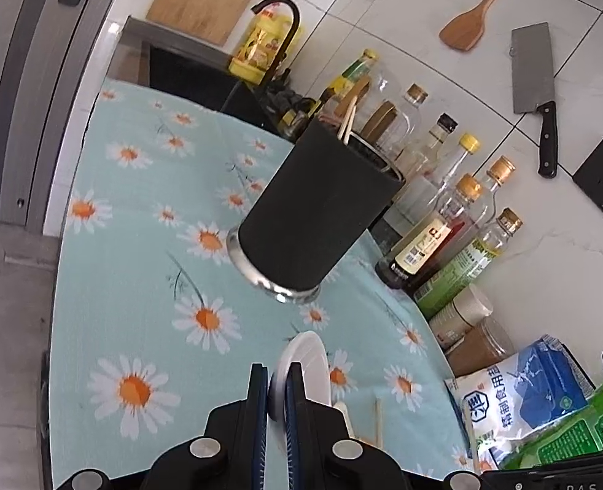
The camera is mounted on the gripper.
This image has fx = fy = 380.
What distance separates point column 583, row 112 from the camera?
43.3 centimeters
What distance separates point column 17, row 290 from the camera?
102.8 centimeters
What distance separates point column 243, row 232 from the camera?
39.2 centimeters
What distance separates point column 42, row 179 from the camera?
110.3 centimeters
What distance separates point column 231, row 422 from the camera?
8.7 centimeters
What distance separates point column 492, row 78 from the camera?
57.4 centimeters
